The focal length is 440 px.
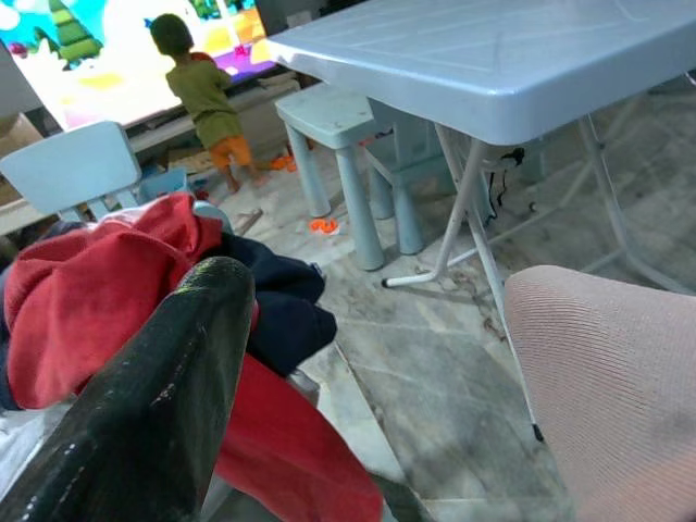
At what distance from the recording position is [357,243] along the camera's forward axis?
4.356 feet

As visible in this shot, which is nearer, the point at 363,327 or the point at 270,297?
the point at 270,297

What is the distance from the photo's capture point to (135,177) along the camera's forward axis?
1.258 meters

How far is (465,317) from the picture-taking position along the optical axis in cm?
113.6

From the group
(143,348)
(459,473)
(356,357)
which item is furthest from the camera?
(356,357)

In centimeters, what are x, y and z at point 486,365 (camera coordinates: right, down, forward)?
(30.5, 24.2, 101.4)

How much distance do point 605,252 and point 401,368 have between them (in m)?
0.637

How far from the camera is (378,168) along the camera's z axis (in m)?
1.319

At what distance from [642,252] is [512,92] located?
104.8 cm

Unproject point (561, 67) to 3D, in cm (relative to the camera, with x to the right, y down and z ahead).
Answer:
(15.7, -14.5, 33.3)

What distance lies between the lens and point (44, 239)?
1.209ft

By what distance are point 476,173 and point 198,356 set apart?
2.417 ft

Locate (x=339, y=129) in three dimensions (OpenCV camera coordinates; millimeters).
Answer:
(-35, -331, 1126)

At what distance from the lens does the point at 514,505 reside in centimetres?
79.0

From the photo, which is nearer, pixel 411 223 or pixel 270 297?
pixel 270 297

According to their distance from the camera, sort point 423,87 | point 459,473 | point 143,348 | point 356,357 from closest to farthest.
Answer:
point 143,348 < point 423,87 < point 459,473 < point 356,357

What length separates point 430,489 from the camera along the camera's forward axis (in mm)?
837

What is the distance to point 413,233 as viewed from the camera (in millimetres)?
1347

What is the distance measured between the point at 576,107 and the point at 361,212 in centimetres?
92.3

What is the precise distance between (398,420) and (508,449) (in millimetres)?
229

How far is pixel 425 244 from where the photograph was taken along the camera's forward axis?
1397 mm

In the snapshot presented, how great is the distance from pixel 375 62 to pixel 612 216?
73.9 centimetres

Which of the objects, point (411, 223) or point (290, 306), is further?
point (411, 223)
